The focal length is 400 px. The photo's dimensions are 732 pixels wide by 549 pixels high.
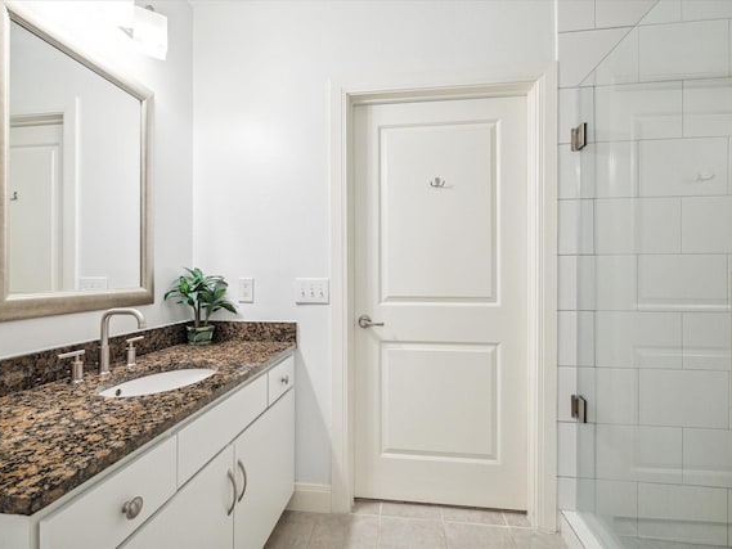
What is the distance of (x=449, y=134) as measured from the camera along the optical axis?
5.97 ft

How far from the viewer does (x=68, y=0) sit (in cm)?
130

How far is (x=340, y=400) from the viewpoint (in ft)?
6.01

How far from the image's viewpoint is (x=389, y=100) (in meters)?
1.86

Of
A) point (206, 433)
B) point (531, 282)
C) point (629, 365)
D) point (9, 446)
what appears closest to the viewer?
point (9, 446)

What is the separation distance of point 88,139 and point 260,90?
2.64ft

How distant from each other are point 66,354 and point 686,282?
1832 mm

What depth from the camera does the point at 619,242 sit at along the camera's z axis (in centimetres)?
141

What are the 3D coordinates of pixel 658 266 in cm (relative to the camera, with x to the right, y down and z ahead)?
(90, -2, 120)

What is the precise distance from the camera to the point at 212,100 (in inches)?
76.5

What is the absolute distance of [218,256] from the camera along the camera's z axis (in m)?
1.95

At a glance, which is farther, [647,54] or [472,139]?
[472,139]

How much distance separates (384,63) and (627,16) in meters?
1.03

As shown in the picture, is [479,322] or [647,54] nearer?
[647,54]

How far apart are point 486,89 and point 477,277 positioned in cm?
84

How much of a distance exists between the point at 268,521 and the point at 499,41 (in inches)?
85.8

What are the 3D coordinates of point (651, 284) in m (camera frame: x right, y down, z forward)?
(0.90, 0.03, 1.23)

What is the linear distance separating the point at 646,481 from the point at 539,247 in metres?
0.91

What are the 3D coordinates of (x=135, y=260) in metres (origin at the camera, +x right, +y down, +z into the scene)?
(-0.93, -0.06, 1.61)

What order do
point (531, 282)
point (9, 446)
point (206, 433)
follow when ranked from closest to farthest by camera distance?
point (9, 446)
point (206, 433)
point (531, 282)

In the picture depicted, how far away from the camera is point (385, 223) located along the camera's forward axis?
1880 mm

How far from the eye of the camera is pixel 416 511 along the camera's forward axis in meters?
1.84

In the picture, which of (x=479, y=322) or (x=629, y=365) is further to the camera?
(x=479, y=322)
